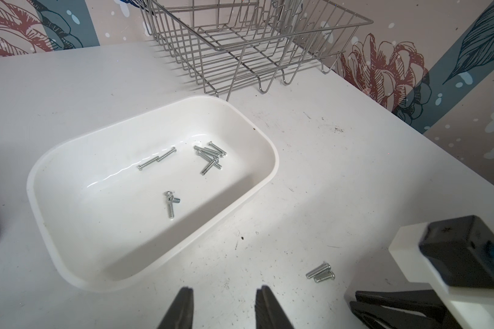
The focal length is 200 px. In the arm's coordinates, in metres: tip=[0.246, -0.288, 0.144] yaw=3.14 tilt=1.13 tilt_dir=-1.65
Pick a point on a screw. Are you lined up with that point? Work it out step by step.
Screw: pixel (327, 276)
Going straight down, the gripper lands at: (203, 321)
Gap right in the picture ≈ 0.146 m
Gap up in the picture ≈ 0.043 m
Picture right, in the arm's axes = (cos(yaw), sin(yaw)) = (cos(3.14), sin(3.14)) = (-1.000, 0.002)
Picture up, in the arm's axes = (-sin(yaw), cos(yaw)) = (-0.002, -1.000)
Move = gap right · picture right + gap up · picture up = 0.146 · (-1.000, 0.002) + 0.043 · (-0.002, -1.000) = (-0.146, -0.043) m
New position = tip + move = (0.246, -0.288) + (-0.146, -0.043) = (0.100, -0.331) m
Distance to move = √((-0.146)² + (-0.043)²) = 0.152 m
Lined up (within 0.02 m)? 0.152 ≥ 0.02, so no
